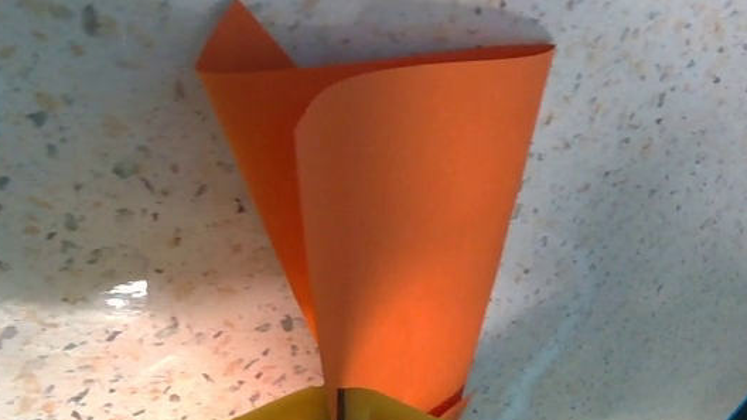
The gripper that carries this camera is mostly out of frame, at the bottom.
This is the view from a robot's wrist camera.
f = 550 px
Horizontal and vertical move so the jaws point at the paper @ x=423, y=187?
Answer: right 0.6 inches; up 1.1 inches
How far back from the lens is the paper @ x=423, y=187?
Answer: 4.3 inches
